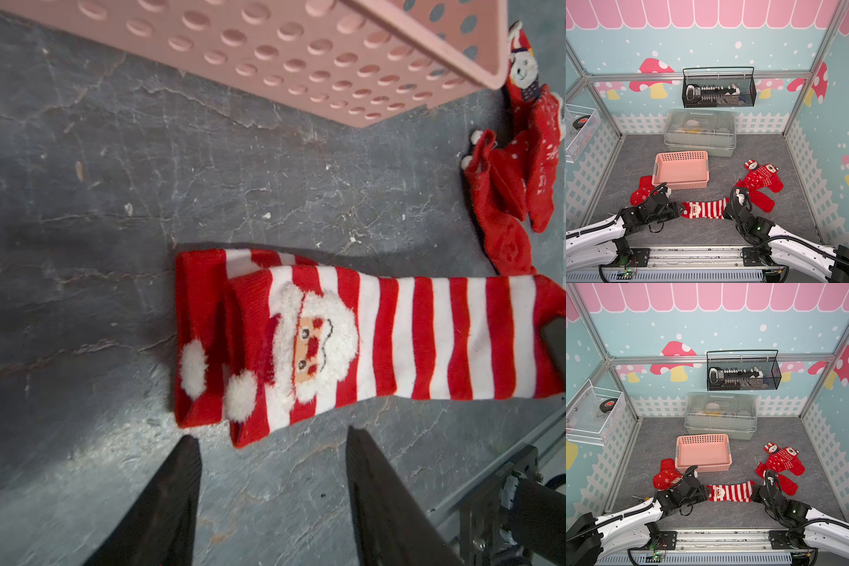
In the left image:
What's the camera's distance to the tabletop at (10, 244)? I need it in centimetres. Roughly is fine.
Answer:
Depth: 11 cm.
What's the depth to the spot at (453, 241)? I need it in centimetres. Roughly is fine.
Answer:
Approximately 31 cm.
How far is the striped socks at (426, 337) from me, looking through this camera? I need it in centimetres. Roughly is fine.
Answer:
21 cm from the camera.
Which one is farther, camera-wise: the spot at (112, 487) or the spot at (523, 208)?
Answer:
The spot at (523, 208) is more distant.
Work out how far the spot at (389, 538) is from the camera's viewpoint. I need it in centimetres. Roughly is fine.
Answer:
Depth: 6 cm.
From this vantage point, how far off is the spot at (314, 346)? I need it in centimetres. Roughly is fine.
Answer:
16 cm.
